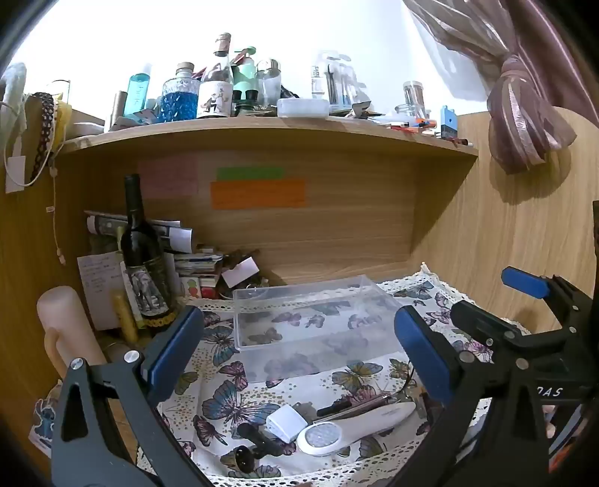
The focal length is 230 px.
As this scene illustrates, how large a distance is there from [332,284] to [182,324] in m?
0.369

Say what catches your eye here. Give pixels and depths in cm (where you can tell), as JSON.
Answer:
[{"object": "clear plastic box", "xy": [318, 318]}, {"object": "pale pink candle", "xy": [64, 329]}, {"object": "butterfly-print cloth", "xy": [232, 401], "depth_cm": 23.4}, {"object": "shelf", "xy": [262, 129], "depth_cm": 26.6}, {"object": "black cylinder", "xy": [258, 438]}, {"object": "small white block", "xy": [286, 422], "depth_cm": 18.6}]

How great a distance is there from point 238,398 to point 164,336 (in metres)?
0.233

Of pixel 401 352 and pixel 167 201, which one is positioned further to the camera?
pixel 167 201

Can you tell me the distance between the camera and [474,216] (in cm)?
38.1

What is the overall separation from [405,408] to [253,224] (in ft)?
1.472

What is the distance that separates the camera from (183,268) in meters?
0.366

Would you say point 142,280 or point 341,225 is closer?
point 142,280

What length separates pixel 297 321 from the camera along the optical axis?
0.424 meters

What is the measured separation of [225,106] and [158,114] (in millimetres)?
105

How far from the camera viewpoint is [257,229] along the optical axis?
0.507 meters

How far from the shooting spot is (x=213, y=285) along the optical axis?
40.6 centimetres

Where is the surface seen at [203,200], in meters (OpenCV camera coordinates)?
(-0.208, -0.088, 0.462)

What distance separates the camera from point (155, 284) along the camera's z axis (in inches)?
11.78

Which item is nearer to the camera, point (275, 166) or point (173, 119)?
point (173, 119)

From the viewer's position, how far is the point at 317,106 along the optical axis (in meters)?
0.243

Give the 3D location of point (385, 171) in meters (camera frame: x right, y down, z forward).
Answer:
(0.220, -0.180, 0.538)

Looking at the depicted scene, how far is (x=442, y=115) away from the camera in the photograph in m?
0.372
